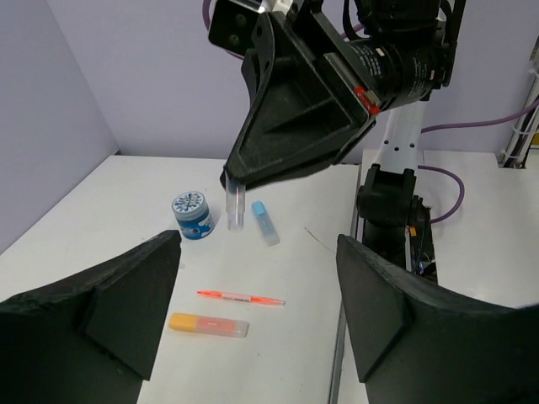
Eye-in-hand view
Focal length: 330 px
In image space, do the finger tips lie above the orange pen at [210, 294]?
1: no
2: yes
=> 2: yes
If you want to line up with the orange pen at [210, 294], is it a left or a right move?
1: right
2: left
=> 2: left
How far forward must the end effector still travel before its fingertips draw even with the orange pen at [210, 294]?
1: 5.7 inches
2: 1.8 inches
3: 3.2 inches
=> 1: 5.7 inches
